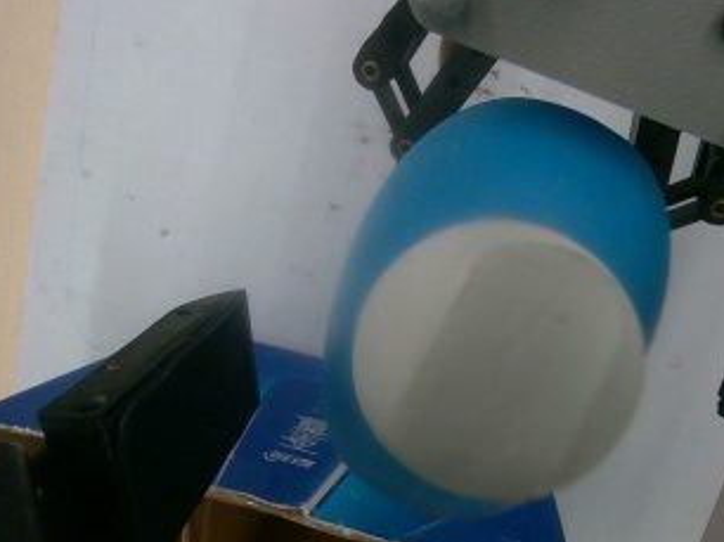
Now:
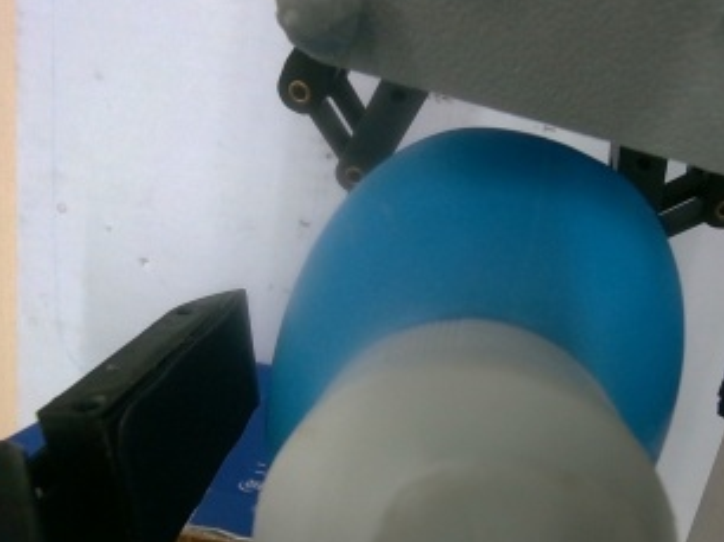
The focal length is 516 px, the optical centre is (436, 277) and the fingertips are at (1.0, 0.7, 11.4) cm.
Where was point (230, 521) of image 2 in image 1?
[256, 487]
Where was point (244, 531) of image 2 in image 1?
[270, 497]
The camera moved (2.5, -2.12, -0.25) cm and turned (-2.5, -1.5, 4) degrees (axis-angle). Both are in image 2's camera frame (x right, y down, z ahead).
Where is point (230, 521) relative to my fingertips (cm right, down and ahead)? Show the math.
Match in image 1: (256, 487)
Lens distortion: small
Without the rotation = (256, 487) rotated by (2.5, 1.5, -4) degrees = (288, 471)
Disparity in x = 288 - 230 = 58 px
Pixels from centre = 288 - 436 = -148 px
Depth = (focal length × move right - pixels from centre × move ahead) / disparity = (516 × 2.5 - (-148) × (-0.25)) / 58 = (1290 - 37) / 58 = 1253 / 58 = 21.6 cm
Right of the camera = (x - centre x) × depth / focal length = (230 - 436) × 21.6 / 516 = -8.6 cm
Down from the camera = (y - centre y) × depth / focal length = (521 - 277) × 21.6 / 516 = 10.2 cm
From the fingertips = (right, down, depth) - fingertips = (-8.6, 10.2, 21.6) - (1.0, 0.7, 11.4) = (-9.6, 9.5, 10.2) cm
Is that point where the fingertips would close? no
